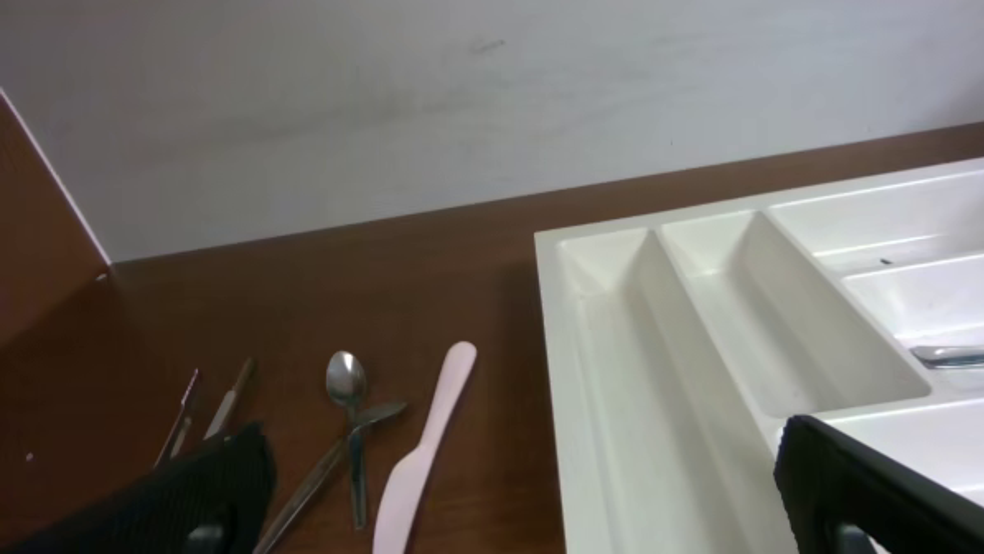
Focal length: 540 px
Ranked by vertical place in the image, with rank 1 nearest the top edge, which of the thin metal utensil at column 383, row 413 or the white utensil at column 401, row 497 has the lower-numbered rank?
The thin metal utensil
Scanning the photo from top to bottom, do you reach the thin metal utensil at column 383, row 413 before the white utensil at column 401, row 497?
Yes
